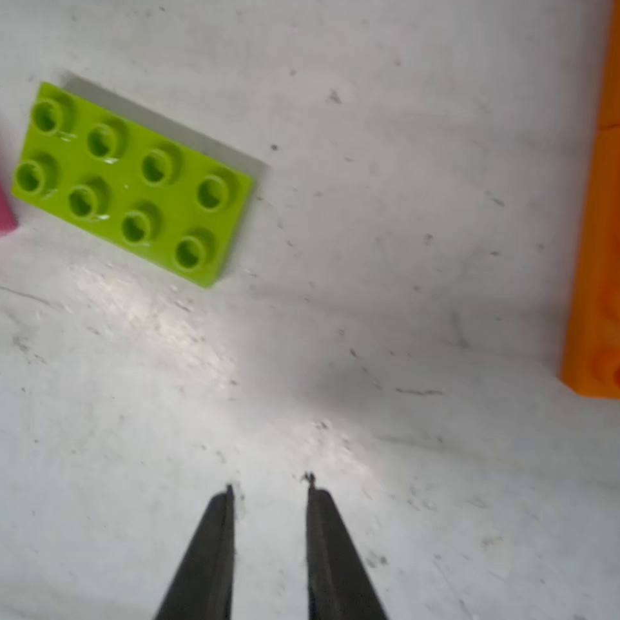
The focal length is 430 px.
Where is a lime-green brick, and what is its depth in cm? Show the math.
Pixel: (100, 173)
Opposite edges: (25, 138), (233, 234)
Size in pixels = √((233 − 25)² + (234 − 138)²) = 229 px
Physical size ≈ 6.3 cm
Distance from the camera = focal length × physical size / size in pixels = 430 × 6.3 / 229 = 11.8 cm
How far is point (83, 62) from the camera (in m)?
0.126
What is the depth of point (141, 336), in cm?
13.6
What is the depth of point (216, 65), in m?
0.122
